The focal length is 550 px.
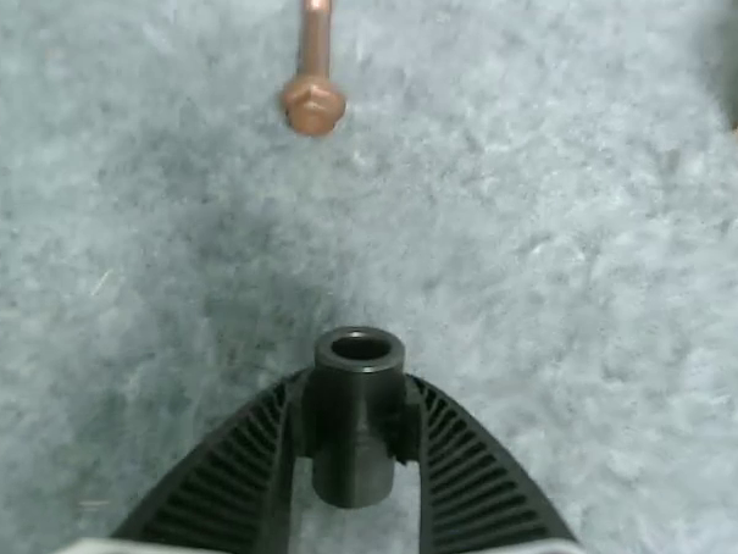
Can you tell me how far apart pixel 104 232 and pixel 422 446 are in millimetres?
115

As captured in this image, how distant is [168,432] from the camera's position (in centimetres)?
14.1

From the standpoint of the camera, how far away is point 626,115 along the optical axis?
0.198 meters

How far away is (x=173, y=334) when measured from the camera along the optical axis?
15.2 centimetres

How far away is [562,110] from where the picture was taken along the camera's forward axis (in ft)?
0.644

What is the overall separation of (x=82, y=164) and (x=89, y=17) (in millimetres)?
60

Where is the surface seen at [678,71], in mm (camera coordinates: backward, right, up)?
(-209, 119, 79)

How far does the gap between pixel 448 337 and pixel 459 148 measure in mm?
67

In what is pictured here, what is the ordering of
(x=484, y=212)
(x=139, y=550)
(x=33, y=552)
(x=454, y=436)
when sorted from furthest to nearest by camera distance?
(x=484, y=212)
(x=33, y=552)
(x=454, y=436)
(x=139, y=550)

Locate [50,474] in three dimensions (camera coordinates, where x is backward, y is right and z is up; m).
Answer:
(-0.135, -0.077, -0.048)

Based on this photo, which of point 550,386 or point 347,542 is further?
point 550,386

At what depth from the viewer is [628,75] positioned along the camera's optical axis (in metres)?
0.206

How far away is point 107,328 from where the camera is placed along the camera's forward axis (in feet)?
0.496

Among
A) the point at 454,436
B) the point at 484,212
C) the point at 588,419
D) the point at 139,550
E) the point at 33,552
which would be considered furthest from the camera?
the point at 484,212

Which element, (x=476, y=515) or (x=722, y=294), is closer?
(x=476, y=515)

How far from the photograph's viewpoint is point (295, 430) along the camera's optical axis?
10.4 centimetres

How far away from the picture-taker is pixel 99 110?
0.587 ft

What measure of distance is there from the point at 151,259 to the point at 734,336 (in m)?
0.176

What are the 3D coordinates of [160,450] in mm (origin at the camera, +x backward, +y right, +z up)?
(-139, -52, -43)

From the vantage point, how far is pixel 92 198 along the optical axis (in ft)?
0.547

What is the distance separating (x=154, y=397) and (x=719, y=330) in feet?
0.542

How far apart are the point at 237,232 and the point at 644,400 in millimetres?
128

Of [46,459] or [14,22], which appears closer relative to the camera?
[46,459]
